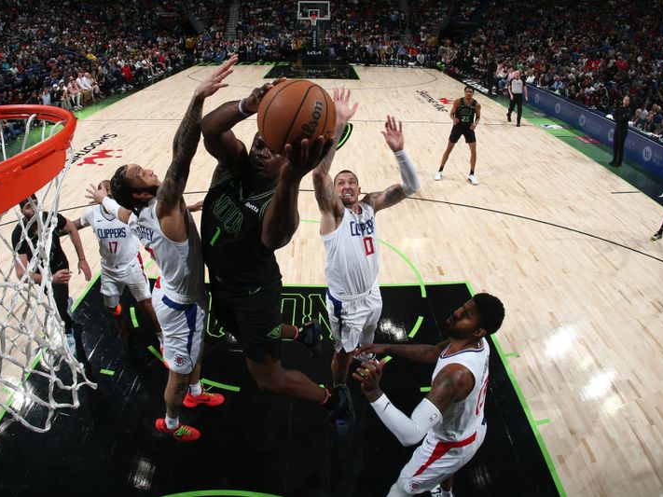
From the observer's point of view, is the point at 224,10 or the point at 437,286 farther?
the point at 224,10

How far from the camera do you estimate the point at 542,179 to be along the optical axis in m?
8.30

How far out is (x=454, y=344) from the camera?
2512mm

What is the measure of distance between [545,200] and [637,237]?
56.3 inches

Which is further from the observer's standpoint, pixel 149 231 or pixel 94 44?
pixel 94 44

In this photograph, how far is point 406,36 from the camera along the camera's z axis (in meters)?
27.0

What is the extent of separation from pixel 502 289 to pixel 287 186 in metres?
3.99

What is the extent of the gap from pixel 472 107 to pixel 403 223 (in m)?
2.49

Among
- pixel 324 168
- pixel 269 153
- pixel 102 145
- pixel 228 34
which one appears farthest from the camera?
pixel 228 34

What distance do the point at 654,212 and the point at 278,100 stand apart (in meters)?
7.27

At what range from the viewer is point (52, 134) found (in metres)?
2.39

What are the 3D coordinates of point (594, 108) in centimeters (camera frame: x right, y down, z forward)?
(666, -355, 1190)

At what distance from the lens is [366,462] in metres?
3.14

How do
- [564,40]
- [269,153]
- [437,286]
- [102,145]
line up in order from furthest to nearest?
[564,40] → [102,145] → [437,286] → [269,153]

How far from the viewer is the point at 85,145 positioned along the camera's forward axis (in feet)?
31.3

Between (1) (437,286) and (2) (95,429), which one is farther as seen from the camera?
(1) (437,286)

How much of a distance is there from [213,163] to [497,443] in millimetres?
6918

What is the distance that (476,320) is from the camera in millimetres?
2418

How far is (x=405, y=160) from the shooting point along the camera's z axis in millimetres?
3232

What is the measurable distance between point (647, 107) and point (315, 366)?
41.5 feet

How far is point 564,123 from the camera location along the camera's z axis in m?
12.3

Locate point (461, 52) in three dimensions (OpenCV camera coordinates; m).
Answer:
(6.00, -9.08, 21.54)

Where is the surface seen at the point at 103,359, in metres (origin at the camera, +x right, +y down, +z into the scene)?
(-1.97, 0.96, 3.90)
